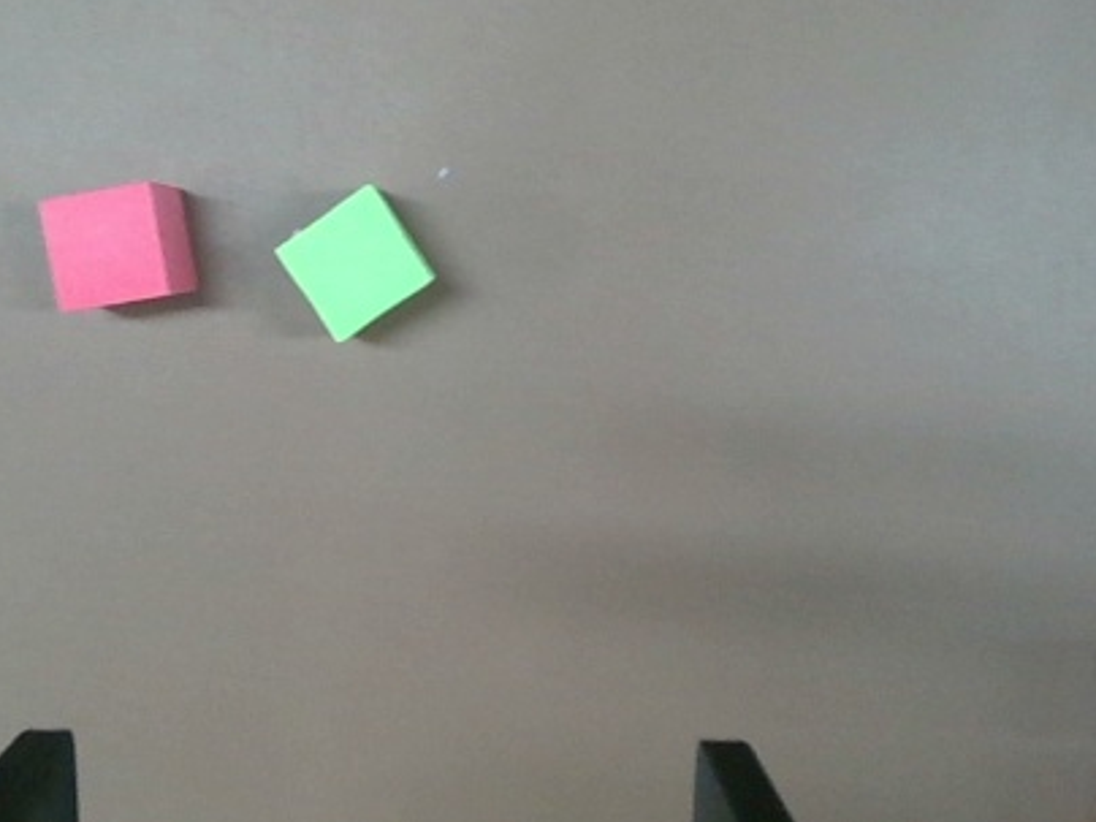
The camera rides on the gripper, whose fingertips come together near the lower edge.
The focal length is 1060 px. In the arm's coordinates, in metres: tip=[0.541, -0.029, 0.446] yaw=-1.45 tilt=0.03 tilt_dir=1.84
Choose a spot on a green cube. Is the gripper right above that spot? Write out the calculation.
Green cube: at (356, 264)
Where the gripper would land: (457, 432)
Error right in the picture ≈ -0.050 m
Error up in the picture ≈ 0.097 m
Picture right, in the arm's axes = (cos(yaw), sin(yaw)) = (cos(-1.45), sin(-1.45)) = (0.121, -0.993)
Picture up, in the arm's axes = (-sin(yaw), cos(yaw)) = (0.993, 0.121)
Move = error right × picture right + error up × picture up = -0.050 × (0.121, -0.993) + 0.097 × (0.993, 0.121) = (0.090, 0.061) m
Target = tip + move = (0.541, -0.029) + (0.090, 0.061) = (0.631, 0.032) m
Distance to move = √(0.090² + 0.061²) = 0.109 m
Lined up (within 0.02 m)? 0.109 ≥ 0.02, so no
